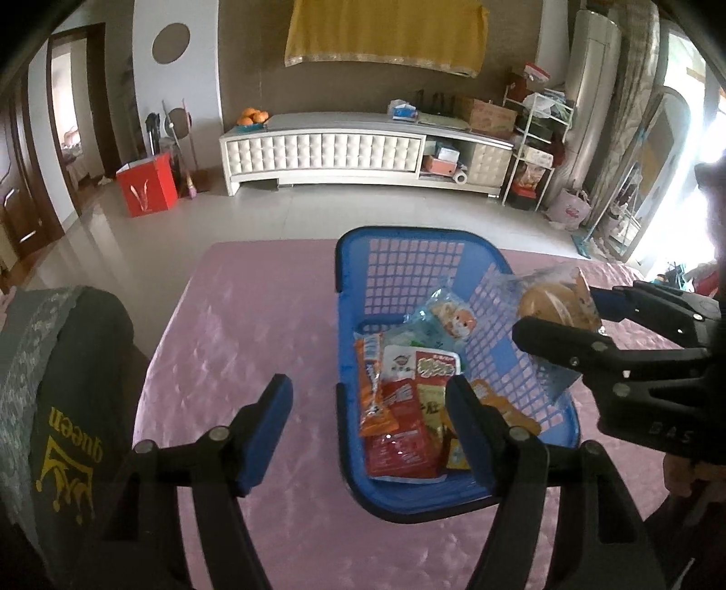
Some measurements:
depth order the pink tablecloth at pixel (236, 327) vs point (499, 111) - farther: point (499, 111)
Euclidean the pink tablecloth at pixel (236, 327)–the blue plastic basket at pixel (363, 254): 19.5 cm
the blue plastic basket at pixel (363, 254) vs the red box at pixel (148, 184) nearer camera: the blue plastic basket
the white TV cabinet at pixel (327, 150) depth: 134.0 cm
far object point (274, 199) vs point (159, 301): point (274, 199)
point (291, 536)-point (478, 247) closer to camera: point (291, 536)
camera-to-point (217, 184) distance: 156.2 cm
